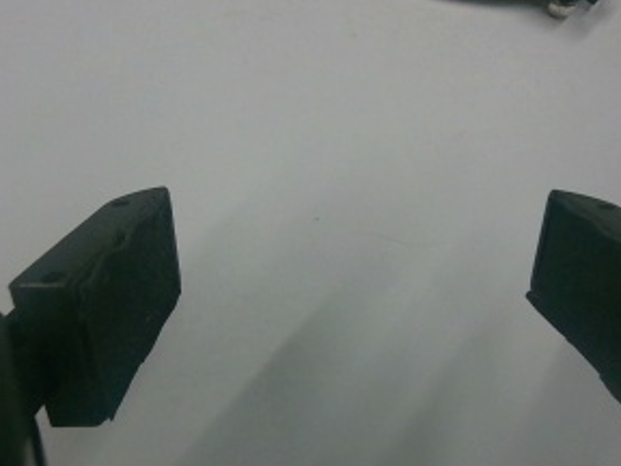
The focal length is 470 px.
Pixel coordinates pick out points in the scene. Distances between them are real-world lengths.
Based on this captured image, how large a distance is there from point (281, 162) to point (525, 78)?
108 mm

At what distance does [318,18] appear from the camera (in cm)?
21.7

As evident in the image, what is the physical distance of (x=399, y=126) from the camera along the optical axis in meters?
0.17

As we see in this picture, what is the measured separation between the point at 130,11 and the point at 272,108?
99 mm

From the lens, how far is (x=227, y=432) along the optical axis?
115 mm

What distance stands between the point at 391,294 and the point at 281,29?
5.48 inches

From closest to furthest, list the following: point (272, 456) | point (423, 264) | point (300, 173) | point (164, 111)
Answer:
point (272, 456) → point (423, 264) → point (300, 173) → point (164, 111)

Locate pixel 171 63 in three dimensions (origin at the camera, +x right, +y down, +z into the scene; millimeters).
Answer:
(-59, -72, 200)

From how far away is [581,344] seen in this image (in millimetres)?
85

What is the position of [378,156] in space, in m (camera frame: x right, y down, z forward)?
(0.024, -0.027, 0.167)

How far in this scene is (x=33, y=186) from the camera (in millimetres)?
163

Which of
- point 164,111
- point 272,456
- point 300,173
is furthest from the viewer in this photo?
point 164,111

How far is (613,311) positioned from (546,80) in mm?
141

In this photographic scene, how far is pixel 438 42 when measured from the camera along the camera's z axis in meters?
0.20

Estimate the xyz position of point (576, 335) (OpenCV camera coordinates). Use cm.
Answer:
(5.1, 1.9, 8.6)

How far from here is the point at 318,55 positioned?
0.660 feet

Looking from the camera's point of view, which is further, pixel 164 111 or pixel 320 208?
pixel 164 111

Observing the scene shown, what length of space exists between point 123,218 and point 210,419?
2.31 inches

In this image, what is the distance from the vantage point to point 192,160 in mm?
168

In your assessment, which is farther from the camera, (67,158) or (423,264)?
(67,158)

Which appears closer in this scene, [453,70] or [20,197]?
[20,197]

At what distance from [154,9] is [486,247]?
187 millimetres

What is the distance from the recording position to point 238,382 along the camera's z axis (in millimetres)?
122
